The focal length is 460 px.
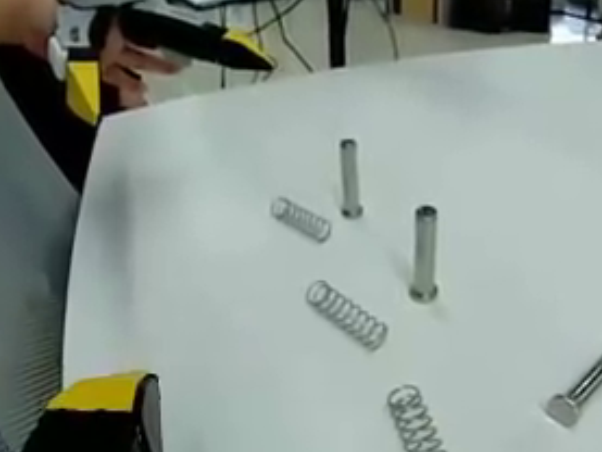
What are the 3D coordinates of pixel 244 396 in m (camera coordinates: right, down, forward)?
(-0.031, 0.085, 0.219)

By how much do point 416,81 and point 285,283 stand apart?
45.8cm

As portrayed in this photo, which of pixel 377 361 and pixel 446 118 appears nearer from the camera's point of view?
pixel 377 361

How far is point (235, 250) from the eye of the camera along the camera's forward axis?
0.326 m

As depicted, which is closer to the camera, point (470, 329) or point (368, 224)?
point (470, 329)

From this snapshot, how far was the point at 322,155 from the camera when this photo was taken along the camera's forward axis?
44.5cm

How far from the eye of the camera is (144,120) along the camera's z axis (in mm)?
604

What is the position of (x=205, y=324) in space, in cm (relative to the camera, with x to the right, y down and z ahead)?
(-5.8, 5.8, 26.6)

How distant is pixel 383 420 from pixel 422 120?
385 millimetres

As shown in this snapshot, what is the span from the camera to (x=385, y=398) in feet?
0.678

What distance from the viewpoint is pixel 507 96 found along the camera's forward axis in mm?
554

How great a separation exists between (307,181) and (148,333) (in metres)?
0.199

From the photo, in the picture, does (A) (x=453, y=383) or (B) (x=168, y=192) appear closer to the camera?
(A) (x=453, y=383)

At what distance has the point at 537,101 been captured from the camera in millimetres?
532

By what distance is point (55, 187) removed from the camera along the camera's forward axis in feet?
1.325

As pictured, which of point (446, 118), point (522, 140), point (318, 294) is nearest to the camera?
point (318, 294)

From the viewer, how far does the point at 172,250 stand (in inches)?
13.16

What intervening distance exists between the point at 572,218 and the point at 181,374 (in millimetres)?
293

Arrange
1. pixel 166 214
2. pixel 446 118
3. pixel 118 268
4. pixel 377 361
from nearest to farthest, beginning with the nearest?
pixel 377 361
pixel 118 268
pixel 166 214
pixel 446 118

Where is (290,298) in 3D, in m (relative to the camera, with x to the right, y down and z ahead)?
(-0.007, 0.044, 0.278)

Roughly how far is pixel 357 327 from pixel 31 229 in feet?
0.920

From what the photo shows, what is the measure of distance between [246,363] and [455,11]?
5.226 metres

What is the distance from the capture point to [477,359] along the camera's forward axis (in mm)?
217
